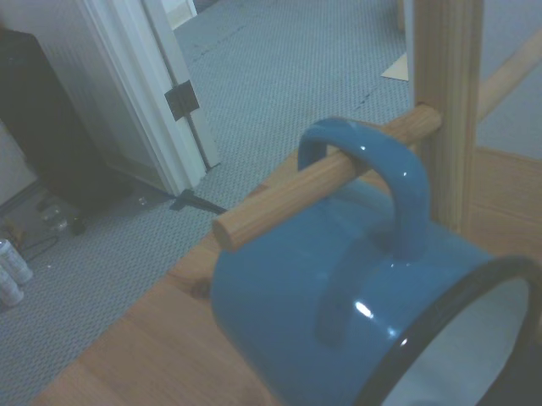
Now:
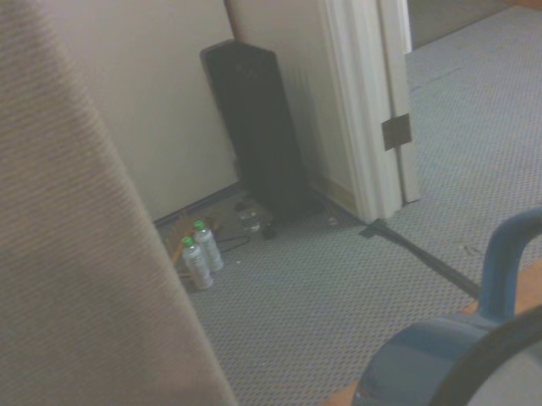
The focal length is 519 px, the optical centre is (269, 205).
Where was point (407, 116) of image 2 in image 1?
[189, 83]
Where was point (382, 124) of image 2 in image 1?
[165, 95]
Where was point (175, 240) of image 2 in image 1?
out of view
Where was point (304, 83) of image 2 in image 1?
[75, 65]
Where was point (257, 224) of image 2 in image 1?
[64, 221]
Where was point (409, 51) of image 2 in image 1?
[195, 14]
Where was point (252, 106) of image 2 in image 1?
[19, 99]
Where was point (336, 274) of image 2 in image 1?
[152, 253]
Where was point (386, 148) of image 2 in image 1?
[176, 118]
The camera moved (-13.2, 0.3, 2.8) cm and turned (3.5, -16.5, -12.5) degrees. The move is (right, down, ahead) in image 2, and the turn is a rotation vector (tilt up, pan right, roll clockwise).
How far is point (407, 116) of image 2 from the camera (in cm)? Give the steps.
In image 1: (189, 83)
Lens distortion: small
With the camera's turn undone = (189, 83) rotated by (-3.5, 16.5, 12.5) degrees = (363, 118)
Shift in x = 363 − 407 = -44 px
Pixels from centre = 363 − 269 = 94 px
Depth = (focal length × move right − pixels from centre × move ahead) / shift = (519 × (-13.2) − 94 × 2.8) / (-44) = (-6850.8 − 263.2) / (-44) = -7114 / (-44) = 161.7 cm
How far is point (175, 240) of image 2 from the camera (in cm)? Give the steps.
In image 1: out of view, so can't triangulate
Depth by eye ≈ 191.8 cm
